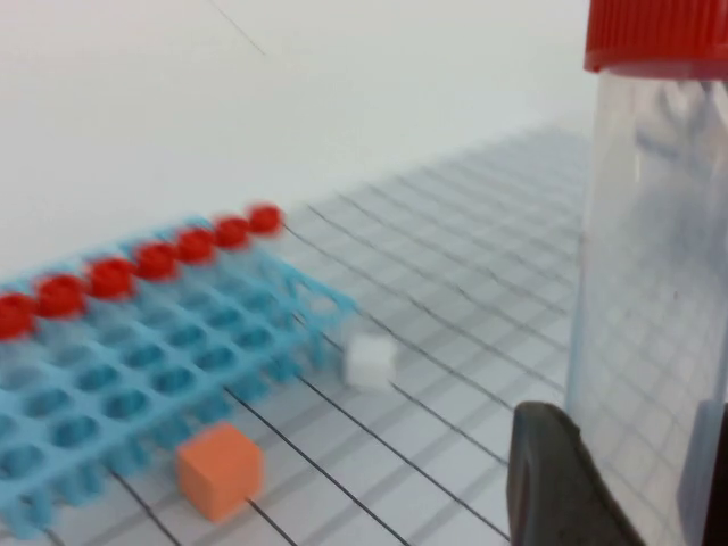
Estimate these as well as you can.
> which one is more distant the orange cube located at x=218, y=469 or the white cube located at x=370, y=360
the white cube
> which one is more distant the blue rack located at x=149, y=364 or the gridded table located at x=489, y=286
the gridded table
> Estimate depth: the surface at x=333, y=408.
50.5cm
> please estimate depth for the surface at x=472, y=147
104.8cm
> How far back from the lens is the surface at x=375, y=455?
46.6cm
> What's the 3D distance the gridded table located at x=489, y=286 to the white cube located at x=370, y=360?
21.3cm
